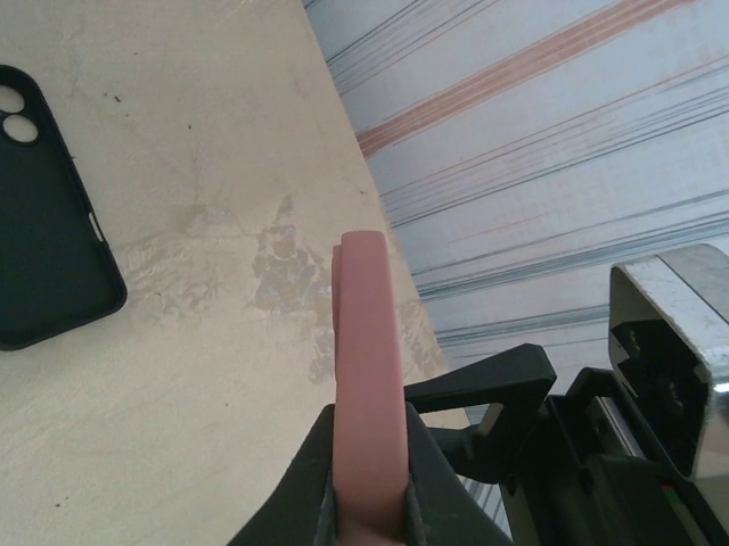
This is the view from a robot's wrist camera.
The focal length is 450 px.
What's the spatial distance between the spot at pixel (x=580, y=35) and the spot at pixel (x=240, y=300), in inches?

16.5 in

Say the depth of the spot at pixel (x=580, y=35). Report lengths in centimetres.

44.3 cm

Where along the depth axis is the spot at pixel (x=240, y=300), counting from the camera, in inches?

13.7 in

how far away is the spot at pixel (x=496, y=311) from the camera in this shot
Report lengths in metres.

0.594 m

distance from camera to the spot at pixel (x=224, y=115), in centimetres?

37.8 cm

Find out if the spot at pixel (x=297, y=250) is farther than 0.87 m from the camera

nope

